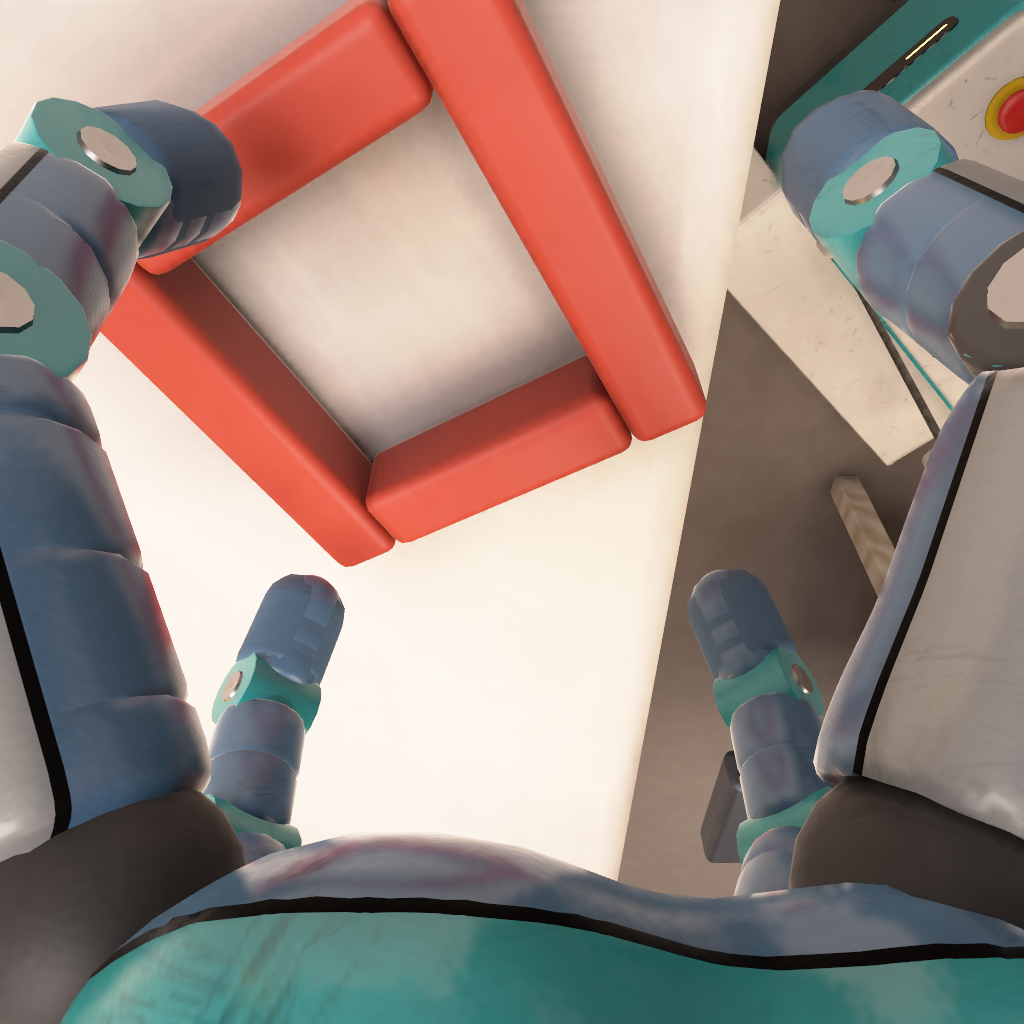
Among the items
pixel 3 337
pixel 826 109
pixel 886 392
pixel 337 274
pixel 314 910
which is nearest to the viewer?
pixel 314 910

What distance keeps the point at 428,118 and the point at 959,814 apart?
0.401ft

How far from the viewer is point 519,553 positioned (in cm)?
19.6

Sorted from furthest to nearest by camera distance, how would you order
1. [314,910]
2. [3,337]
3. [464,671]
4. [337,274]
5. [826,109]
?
1. [464,671]
2. [337,274]
3. [826,109]
4. [3,337]
5. [314,910]

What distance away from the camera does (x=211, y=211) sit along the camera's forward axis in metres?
0.092

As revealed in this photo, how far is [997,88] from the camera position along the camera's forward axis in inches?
24.68

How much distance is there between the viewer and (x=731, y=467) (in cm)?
119.6

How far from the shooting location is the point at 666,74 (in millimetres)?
124

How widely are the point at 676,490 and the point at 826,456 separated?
1.087 metres

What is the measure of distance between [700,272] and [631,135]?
29 mm

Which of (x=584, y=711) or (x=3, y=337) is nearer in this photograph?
(x=3, y=337)

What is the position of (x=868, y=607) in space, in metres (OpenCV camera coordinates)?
(0.634, 0.170, 1.417)

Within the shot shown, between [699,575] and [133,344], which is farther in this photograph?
[699,575]

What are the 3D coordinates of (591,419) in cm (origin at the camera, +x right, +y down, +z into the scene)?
(1.5, -1.7, 14.6)

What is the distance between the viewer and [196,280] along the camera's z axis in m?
0.140

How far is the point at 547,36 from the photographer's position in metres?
0.120

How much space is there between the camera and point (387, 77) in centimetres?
10.8

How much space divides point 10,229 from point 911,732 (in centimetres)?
7.4

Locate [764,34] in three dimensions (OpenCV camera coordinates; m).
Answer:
(0.040, -0.075, 0.125)

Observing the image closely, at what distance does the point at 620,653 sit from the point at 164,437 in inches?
5.11

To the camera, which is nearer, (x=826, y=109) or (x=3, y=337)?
(x=3, y=337)

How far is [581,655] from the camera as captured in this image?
8.81 inches

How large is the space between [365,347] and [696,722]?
163.1 centimetres
